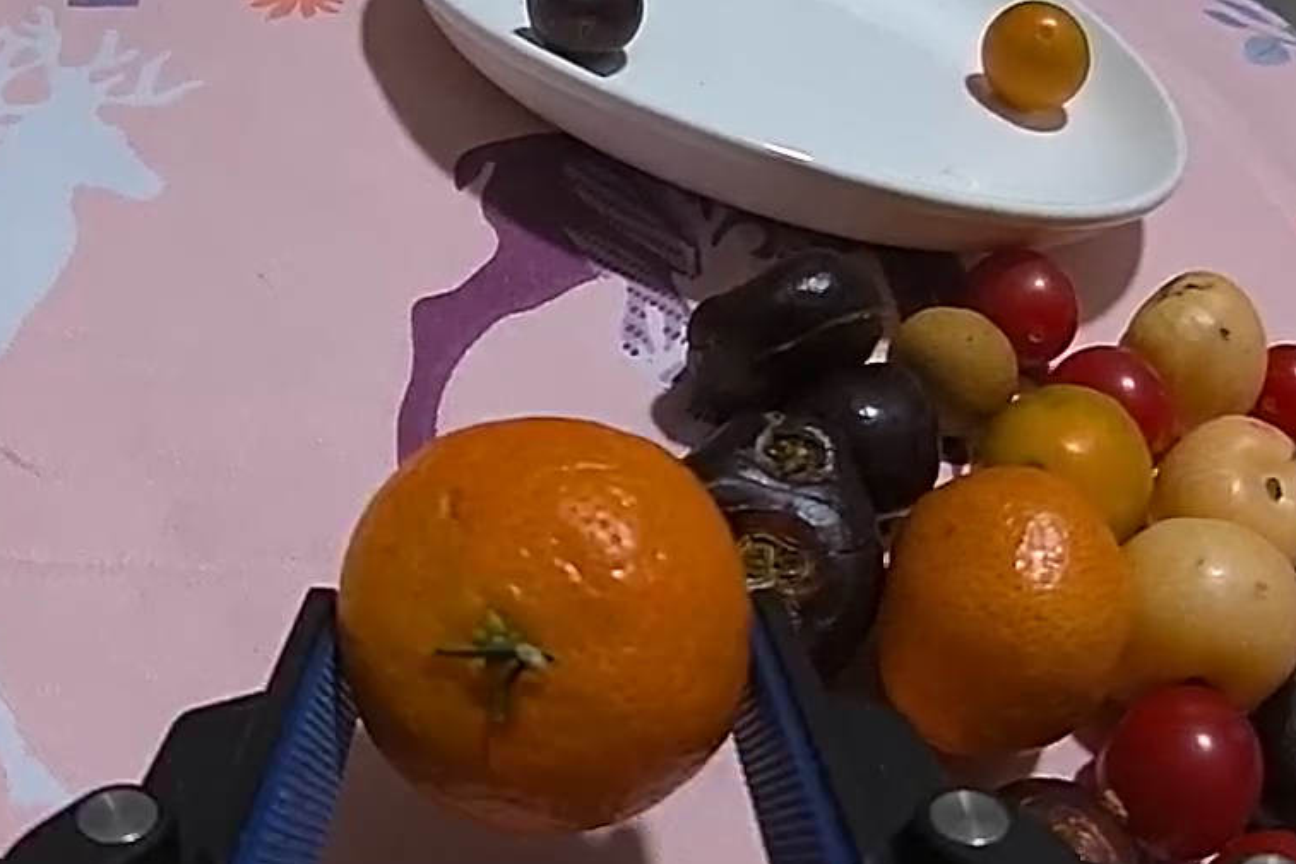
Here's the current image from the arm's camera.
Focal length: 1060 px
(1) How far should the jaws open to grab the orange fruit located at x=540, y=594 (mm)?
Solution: 42 millimetres.
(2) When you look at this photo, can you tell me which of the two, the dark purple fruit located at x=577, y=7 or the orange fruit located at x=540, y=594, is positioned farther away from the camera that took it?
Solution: The dark purple fruit.
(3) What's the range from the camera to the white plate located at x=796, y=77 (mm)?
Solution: 311 millimetres.
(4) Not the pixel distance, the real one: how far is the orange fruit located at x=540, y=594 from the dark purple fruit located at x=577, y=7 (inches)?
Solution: 8.4 inches.
